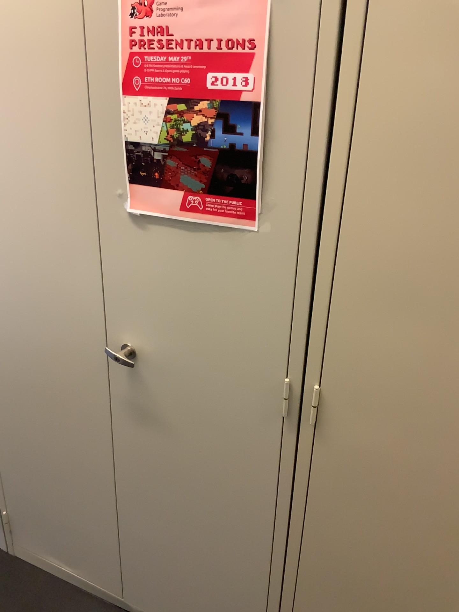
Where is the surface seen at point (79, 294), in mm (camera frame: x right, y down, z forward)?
(-365, -13, 1244)

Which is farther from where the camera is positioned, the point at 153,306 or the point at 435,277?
the point at 153,306

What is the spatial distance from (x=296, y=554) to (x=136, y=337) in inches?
25.2

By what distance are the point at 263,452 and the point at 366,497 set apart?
0.78 ft

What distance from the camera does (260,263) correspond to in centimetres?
100

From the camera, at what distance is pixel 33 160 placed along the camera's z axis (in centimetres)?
116

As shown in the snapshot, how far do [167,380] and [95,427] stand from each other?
1.05ft

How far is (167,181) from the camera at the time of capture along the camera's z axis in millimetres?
1016

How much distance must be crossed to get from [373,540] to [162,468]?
0.54 meters

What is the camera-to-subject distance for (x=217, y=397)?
1157 mm

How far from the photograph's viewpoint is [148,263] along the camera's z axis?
1.12 meters

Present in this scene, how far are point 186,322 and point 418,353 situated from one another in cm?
48

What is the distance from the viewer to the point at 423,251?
0.85m

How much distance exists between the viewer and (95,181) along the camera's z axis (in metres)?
1.11

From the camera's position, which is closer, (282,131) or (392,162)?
(392,162)

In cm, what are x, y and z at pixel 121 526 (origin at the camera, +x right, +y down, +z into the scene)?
(-31, 66, 148)

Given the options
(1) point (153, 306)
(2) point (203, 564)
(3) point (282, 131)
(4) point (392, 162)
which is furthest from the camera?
(2) point (203, 564)

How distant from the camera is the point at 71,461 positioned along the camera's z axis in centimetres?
148

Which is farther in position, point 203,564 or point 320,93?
point 203,564

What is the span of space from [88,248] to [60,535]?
102 cm

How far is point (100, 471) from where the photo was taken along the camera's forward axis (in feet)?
4.71

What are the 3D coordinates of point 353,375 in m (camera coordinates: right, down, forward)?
(0.24, 0.15, 0.99)

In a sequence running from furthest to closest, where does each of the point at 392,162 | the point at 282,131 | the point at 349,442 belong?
the point at 349,442
the point at 282,131
the point at 392,162
